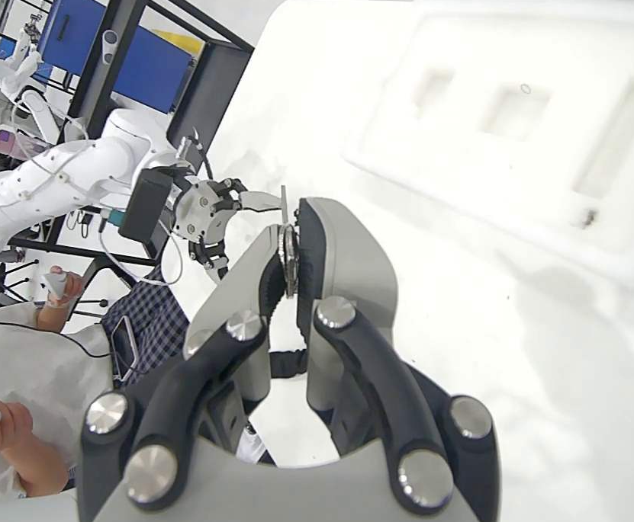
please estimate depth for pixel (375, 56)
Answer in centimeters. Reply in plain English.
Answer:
Around 46.1 cm.
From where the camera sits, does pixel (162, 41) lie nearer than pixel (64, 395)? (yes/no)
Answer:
no
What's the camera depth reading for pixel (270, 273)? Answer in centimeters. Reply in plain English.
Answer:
The camera is 10.8 cm from pixel (270, 273).
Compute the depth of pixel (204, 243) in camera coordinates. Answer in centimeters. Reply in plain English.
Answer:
Pixel (204, 243) sits about 43.1 cm away.
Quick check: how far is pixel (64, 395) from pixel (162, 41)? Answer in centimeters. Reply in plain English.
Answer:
The distance is about 191.7 cm.
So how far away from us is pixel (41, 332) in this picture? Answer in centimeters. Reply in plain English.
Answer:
Somewhere near 82.8 cm.
